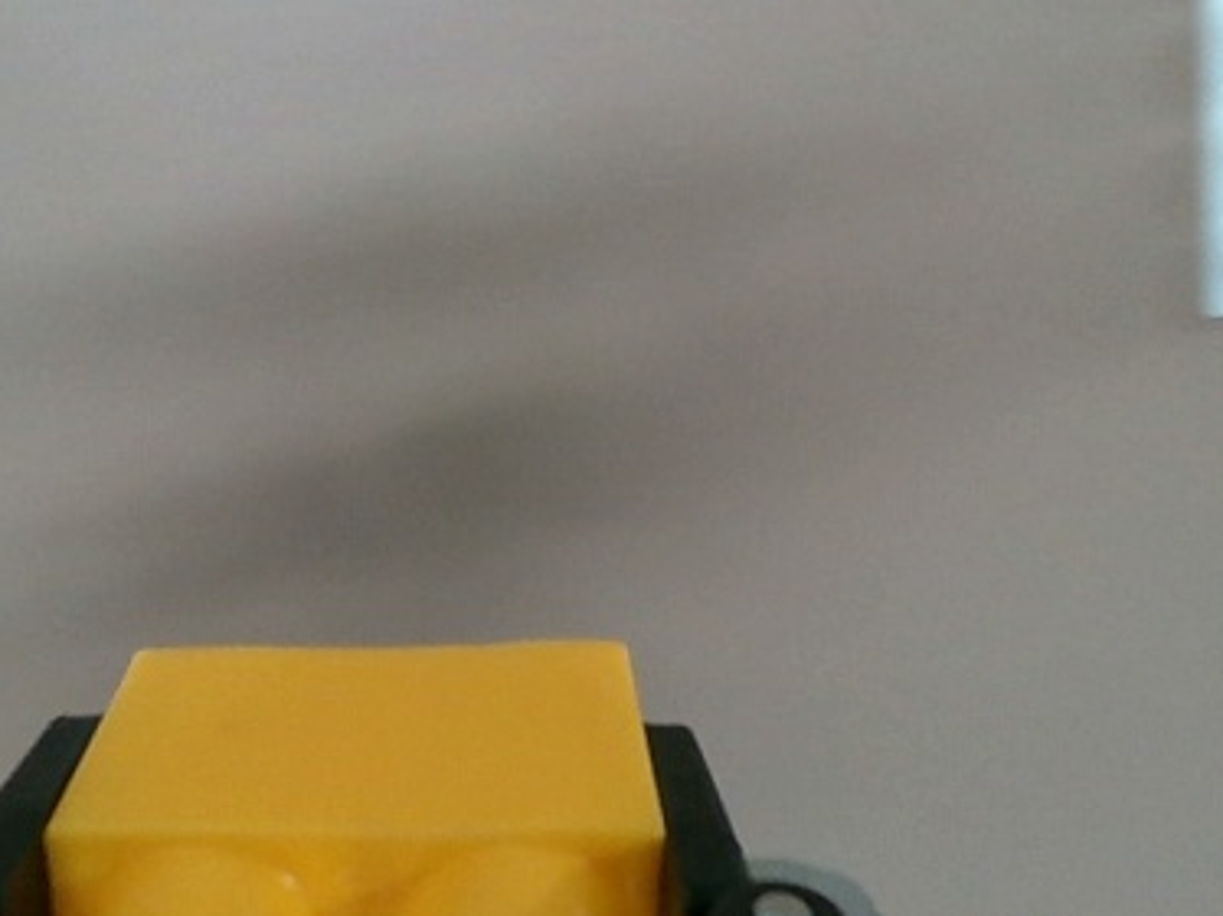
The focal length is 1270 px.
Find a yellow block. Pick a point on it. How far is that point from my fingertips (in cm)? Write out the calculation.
Where the fingertips would meet: pixel (372, 778), depth ~ 16.4 cm
Yellow block: pixel (335, 858), depth ~ 12.1 cm
Forward = object depth - fingertip depth = 12.1 - 16.4 = -4.3 cm
Right of the fingertips ~ -0.1 cm
Down from the fingertips ~ -0.9 cm
Distance = sqrt(forward**2 + right**2 + down**2) = sqrt((-4.3)**2 + (-0.1)**2 + (-0.9)**2) = 4.4 cm
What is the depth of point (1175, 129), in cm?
35.6
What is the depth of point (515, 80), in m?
0.34
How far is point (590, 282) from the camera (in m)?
0.35
